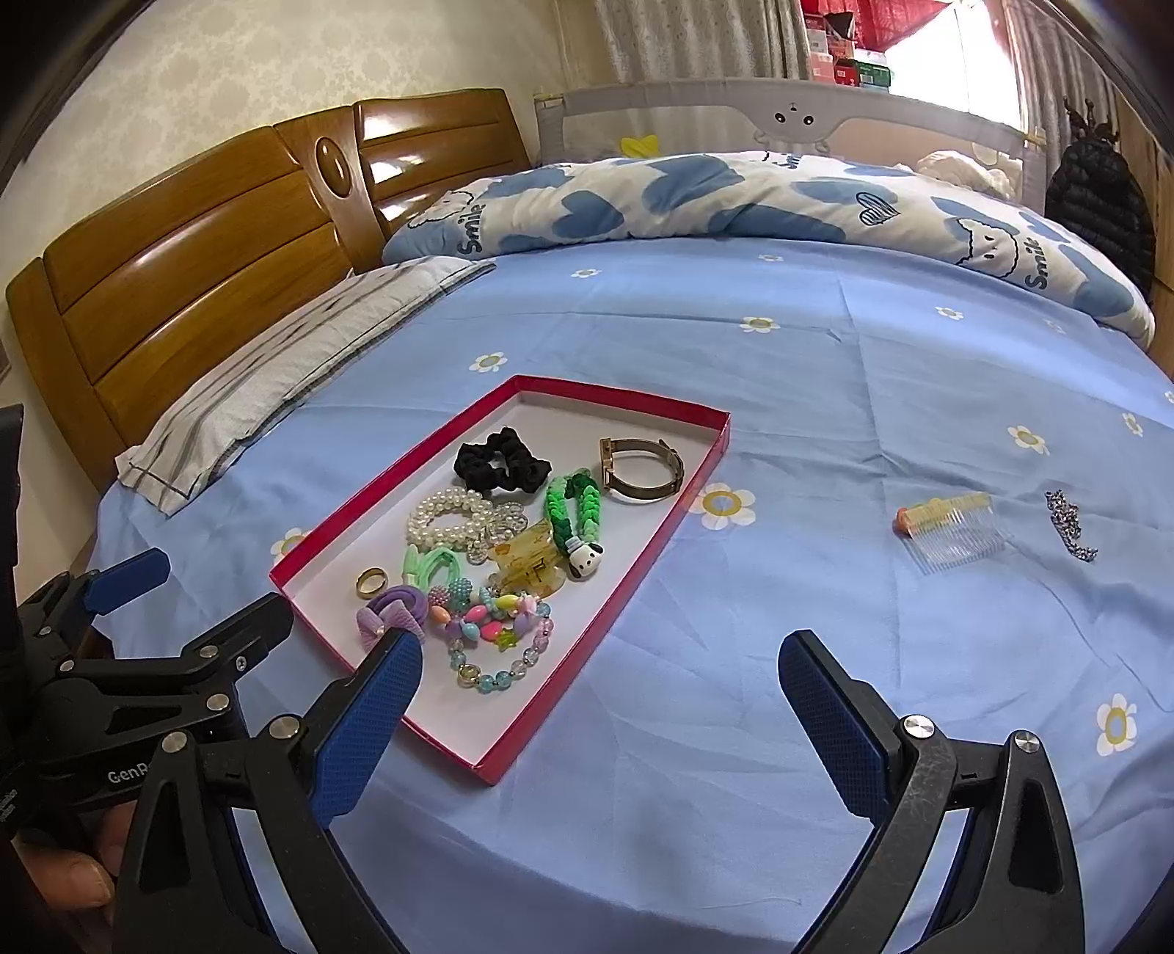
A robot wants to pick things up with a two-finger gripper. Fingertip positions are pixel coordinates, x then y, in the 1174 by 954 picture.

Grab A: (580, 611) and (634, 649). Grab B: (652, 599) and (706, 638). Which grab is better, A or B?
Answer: A

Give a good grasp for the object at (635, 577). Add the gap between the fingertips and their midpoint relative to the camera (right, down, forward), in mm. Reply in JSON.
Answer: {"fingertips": [[617, 570], [660, 594]], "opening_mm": 29, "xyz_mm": [23, 42, 242]}

